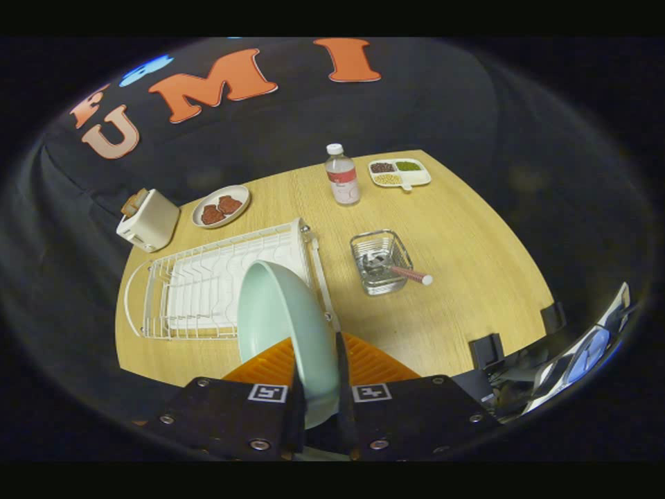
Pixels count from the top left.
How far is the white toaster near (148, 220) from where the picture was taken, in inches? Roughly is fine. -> Looks like 19 inches.
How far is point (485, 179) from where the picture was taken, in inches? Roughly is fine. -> Looks like 30 inches.
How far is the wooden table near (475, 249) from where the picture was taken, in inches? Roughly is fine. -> Looks like 16 inches.
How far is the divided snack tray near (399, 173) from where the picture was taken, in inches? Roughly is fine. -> Looks like 21 inches.
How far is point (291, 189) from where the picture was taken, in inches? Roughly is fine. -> Looks like 23 inches.
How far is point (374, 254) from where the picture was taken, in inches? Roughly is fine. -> Looks like 16 inches.
